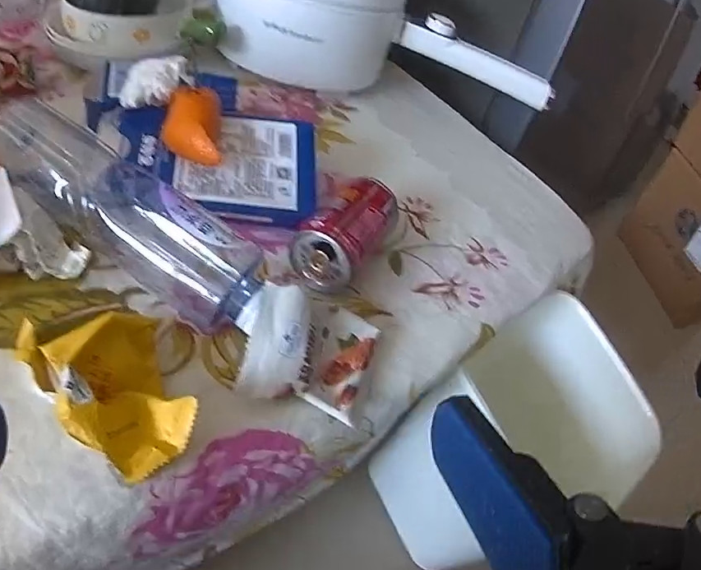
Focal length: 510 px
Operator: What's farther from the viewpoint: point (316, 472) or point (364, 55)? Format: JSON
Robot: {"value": "point (364, 55)"}
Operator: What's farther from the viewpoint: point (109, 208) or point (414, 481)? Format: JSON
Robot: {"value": "point (414, 481)"}
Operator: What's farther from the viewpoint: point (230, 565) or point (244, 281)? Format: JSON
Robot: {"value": "point (230, 565)"}
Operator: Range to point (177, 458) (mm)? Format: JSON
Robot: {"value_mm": 245}
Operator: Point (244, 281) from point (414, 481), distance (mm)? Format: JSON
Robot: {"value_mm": 349}
